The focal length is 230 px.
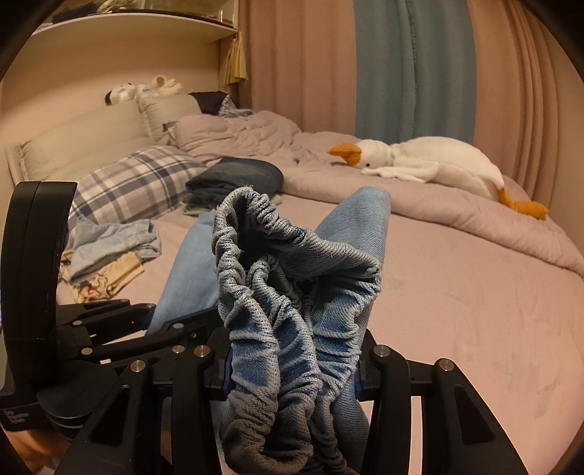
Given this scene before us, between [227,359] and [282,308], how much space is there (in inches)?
1.11

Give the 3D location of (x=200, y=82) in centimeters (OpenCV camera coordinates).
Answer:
(-55.3, -99.7, 99.9)

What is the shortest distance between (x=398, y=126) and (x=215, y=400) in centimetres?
137.4

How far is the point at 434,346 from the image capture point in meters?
0.200

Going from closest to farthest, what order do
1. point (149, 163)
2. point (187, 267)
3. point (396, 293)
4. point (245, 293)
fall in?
point (245, 293) → point (187, 267) → point (396, 293) → point (149, 163)

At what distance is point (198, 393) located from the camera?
2.08 inches

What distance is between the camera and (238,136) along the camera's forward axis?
834mm

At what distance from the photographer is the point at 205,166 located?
0.643 m

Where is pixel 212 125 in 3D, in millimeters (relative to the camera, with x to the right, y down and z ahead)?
(-320, -491, 765)

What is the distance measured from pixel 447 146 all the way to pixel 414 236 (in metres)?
0.439

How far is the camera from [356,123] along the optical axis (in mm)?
1127

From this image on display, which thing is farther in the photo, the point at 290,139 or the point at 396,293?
the point at 290,139

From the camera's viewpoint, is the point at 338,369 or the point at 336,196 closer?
the point at 338,369

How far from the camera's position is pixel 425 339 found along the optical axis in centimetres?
20.9

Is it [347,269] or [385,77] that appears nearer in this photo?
[347,269]

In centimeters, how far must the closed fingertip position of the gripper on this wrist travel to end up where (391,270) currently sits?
22.4

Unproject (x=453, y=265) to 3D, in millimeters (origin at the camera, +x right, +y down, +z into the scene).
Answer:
(276, 29, 317)

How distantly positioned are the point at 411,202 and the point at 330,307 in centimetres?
49.0

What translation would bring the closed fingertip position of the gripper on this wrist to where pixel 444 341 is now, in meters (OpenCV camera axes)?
(0.176, 0.072, 0.074)

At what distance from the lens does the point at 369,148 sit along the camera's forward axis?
2.191 feet

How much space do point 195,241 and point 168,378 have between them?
138 millimetres

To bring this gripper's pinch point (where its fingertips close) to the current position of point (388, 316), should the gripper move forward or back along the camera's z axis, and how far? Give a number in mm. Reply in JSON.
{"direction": "forward", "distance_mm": 108}

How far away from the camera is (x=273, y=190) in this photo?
558 mm

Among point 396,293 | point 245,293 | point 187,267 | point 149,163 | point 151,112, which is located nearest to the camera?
point 245,293

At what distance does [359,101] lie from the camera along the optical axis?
1.048m

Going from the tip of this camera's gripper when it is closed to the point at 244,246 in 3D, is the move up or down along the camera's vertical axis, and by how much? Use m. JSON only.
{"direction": "up", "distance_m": 0.038}

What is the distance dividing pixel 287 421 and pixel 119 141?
1056 mm
